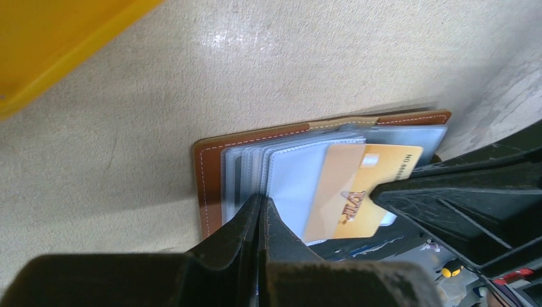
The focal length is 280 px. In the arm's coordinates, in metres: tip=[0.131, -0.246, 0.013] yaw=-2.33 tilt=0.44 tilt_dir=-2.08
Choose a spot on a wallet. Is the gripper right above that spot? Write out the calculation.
Wallet: at (209, 146)
Where the gripper would land: (252, 186)
Gap right in the picture ≈ -0.019 m
Gap up in the picture ≈ 0.039 m
Picture right, in the arm's axes = (cos(yaw), sin(yaw)) = (cos(-2.33), sin(-2.33)) = (-0.688, -0.725)
Picture up, in the arm's axes = (-sin(yaw), cos(yaw)) = (0.725, -0.688)
Move = gap right × picture right + gap up × picture up = -0.019 × (-0.688, -0.725) + 0.039 × (0.725, -0.688) = (0.041, -0.013) m
Goal = tip + move = (0.131, -0.246) + (0.041, -0.013) = (0.172, -0.259) m
Length of the move = √(0.041² + (-0.013)²) = 0.043 m
Lined up (within 0.02 m)? 0.043 ≥ 0.02, so no
